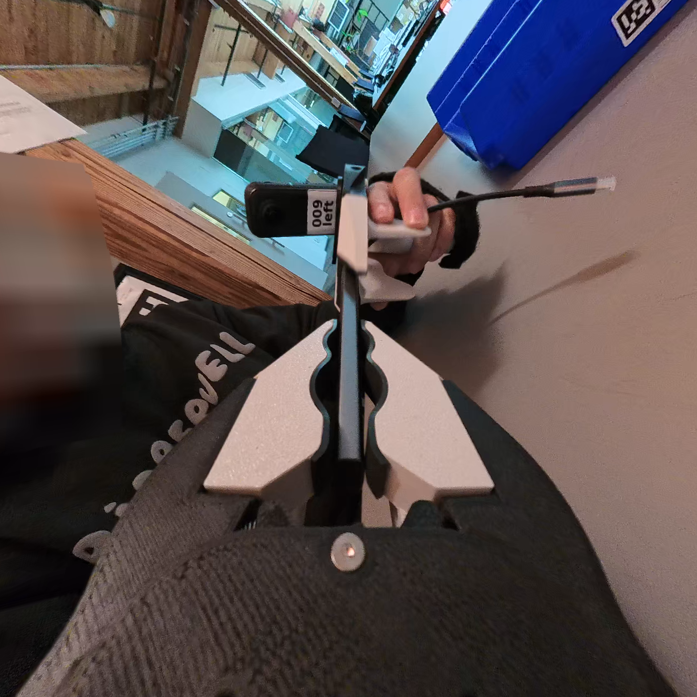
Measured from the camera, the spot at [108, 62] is three thousand four hundred eighteen millimetres away.
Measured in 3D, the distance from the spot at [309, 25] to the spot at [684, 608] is seven thousand thirty-three millimetres.
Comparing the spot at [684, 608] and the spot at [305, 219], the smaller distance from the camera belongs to the spot at [684, 608].
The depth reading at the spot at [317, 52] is four thousand six hundred sixteen millimetres.
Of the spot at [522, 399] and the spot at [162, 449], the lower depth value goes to the spot at [522, 399].
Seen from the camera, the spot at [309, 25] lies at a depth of four thousand six hundred ninety-one millimetres.
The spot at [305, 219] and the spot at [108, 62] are five thousand two hundred eighty-six millimetres apart.
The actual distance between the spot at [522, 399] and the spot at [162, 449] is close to three hundred seventy-two millimetres.
